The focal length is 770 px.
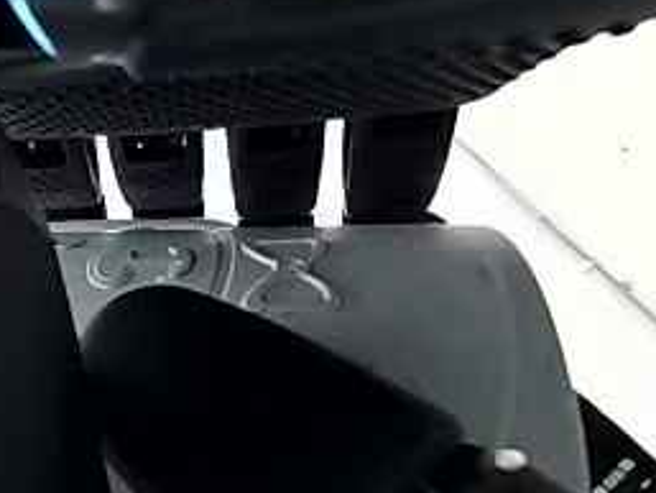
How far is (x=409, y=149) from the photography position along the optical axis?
0.416 ft

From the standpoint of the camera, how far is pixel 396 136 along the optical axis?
0.125m

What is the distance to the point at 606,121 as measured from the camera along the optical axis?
503mm

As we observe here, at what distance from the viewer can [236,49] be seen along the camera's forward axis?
62mm

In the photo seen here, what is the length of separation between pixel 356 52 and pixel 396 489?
1.41 inches

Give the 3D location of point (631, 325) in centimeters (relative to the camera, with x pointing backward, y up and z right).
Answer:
(-68.3, -6.9, 24.6)

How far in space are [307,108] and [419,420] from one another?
43mm

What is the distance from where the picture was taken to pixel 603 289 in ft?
2.301

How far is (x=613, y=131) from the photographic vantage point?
0.501m

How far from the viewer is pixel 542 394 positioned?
110 millimetres

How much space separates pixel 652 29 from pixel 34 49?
0.388 meters

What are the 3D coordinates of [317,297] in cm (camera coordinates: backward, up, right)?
(-11.4, -0.8, -0.2)

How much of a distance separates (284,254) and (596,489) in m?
0.073

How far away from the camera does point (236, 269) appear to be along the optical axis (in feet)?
0.367

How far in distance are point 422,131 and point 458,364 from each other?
0.120 feet

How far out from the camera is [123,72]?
0.071m

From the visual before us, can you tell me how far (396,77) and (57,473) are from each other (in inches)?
2.17

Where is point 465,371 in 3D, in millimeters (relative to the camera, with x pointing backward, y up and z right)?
(-110, -18, 19)
